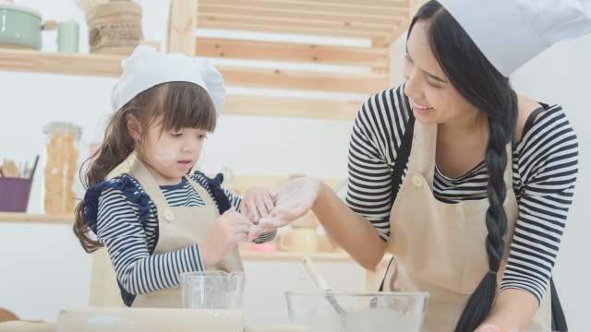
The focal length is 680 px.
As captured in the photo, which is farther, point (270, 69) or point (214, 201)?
point (270, 69)

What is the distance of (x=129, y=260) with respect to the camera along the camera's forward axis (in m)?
0.98

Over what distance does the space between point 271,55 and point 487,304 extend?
1.72 meters

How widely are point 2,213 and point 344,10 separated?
4.15 ft

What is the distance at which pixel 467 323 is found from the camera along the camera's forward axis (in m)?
0.91

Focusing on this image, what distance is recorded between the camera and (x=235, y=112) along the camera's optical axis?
2.37 meters

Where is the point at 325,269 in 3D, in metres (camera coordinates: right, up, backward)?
(0.13, -0.43, -2.86)

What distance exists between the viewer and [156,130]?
110 cm

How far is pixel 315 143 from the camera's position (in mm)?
2900

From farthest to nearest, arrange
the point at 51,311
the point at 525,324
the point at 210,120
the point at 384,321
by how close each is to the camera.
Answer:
the point at 51,311
the point at 210,120
the point at 525,324
the point at 384,321

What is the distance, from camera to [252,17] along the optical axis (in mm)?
2350

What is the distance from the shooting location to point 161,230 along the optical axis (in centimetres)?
105

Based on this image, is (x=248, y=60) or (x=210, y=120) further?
(x=248, y=60)

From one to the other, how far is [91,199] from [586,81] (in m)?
1.51

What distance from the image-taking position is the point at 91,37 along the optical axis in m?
1.90

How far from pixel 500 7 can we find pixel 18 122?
6.66 feet

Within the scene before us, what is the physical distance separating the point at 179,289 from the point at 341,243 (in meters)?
0.30

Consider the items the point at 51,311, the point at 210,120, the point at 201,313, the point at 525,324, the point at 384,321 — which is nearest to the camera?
the point at 201,313

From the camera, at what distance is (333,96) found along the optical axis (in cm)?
299

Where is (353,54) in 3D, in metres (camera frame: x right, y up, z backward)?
(0.21, 0.41, -2.54)

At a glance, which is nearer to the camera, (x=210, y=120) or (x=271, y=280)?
(x=210, y=120)

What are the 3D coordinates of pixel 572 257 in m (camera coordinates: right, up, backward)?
(0.81, -0.27, -2.01)

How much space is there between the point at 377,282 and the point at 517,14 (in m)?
1.57
